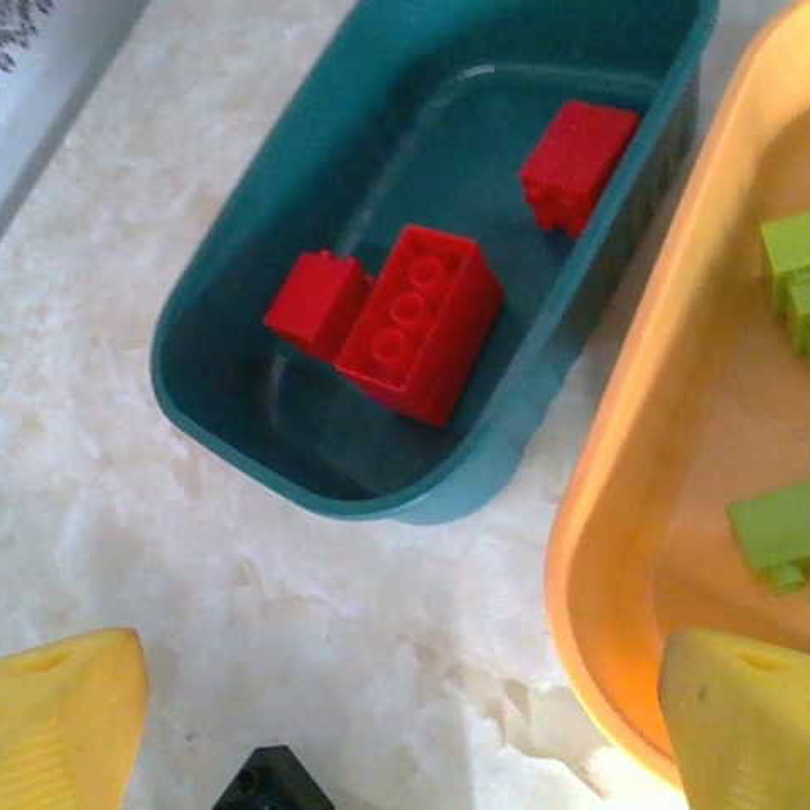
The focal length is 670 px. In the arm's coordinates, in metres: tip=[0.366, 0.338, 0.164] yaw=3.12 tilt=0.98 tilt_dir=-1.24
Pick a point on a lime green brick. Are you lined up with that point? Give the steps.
Lime green brick: at (795, 527)
Spot straight below the gripper: (558, 690)
Error right in the image: about 0.062 m
Error up in the image: about 0.040 m
Image right, in the arm's axes = (cos(yaw), sin(yaw)) = (cos(3.12), sin(3.12)) = (-1.000, 0.022)
Image up, in the arm's axes = (-sin(yaw), cos(yaw)) = (-0.022, -1.000)
Move = error right * image right + error up * image up = 0.062 * (-1.000, 0.022) + 0.040 * (-0.022, -1.000) = (-0.063, -0.039) m
Goal = tip + move = (0.366, 0.338) + (-0.063, -0.039) = (0.303, 0.299) m
Distance to move = sqrt((-0.063)^2 + (-0.039)^2) = 0.074 m
Lined up (within 0.02 m)? 0.074 >= 0.02, so no
